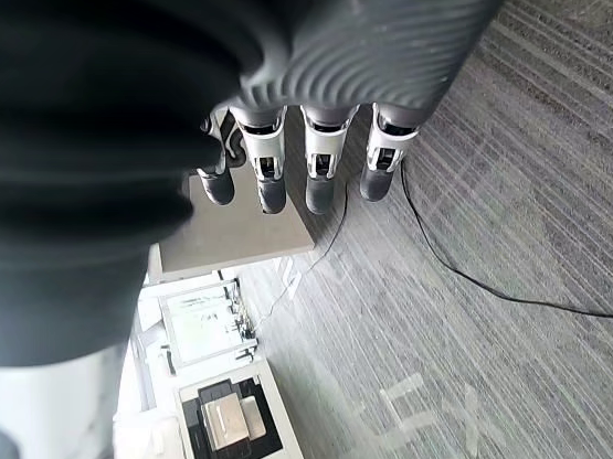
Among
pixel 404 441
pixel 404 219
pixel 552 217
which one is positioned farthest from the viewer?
pixel 404 441

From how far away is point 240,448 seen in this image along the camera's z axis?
7.123ft

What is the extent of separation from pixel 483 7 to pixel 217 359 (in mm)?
3056

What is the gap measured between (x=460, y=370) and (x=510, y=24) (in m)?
0.86

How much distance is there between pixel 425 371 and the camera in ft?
3.67

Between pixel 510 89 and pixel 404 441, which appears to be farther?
pixel 404 441

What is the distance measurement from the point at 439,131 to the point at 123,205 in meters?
0.99

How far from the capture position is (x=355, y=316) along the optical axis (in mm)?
1437

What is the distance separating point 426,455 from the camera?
3.852 feet

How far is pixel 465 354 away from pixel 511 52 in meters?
0.75

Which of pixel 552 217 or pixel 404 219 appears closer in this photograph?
pixel 552 217

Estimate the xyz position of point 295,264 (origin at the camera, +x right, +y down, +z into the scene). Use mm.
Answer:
(-60, 195, 1879)

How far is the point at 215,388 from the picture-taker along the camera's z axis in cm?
221.7

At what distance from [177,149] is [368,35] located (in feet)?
0.16

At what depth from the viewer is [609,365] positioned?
2.220 feet

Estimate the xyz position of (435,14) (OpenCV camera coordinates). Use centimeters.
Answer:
(2.7, -4.4, 7.6)

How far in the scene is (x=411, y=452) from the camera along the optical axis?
4.097 feet

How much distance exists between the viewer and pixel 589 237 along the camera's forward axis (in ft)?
2.24

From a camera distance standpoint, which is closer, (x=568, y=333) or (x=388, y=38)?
(x=388, y=38)

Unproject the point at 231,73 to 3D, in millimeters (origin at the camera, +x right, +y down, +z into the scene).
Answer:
(-15, -32, 72)

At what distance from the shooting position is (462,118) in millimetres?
881

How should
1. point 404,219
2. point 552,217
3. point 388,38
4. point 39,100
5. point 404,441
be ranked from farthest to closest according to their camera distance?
point 404,441 > point 404,219 > point 552,217 > point 388,38 > point 39,100

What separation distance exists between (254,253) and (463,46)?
1.46 metres
